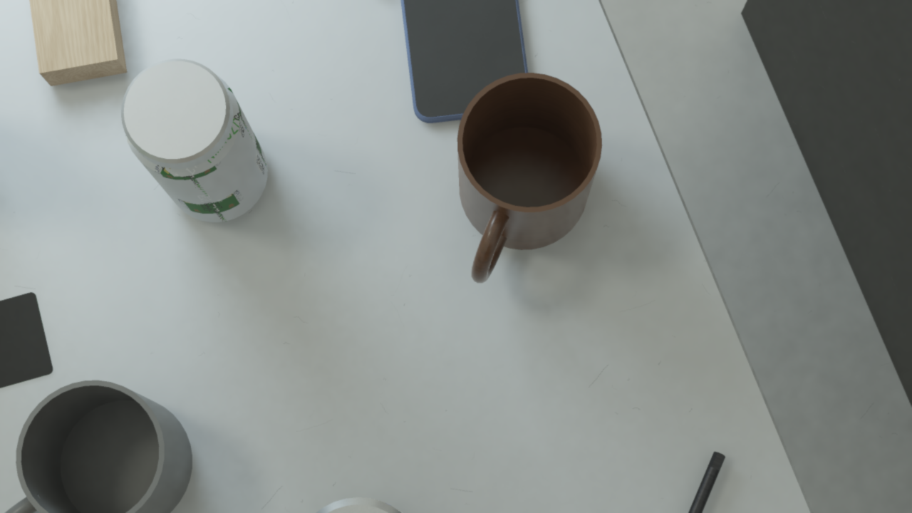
Query: Depth of the spot at pixel (861, 135) from the viewer? Roughly is fine.
Result: 159 cm
Query: What's the depth to the jar @ (194, 140)? Roughly is fine.
Result: 80 cm
Query: Compute the depth of the mug @ (525, 164) in camera coordinates. Roughly is fine.
Result: 94 cm
Query: Depth estimate for the spot at pixel (419, 494), please. Roughly is fine.
Result: 90 cm
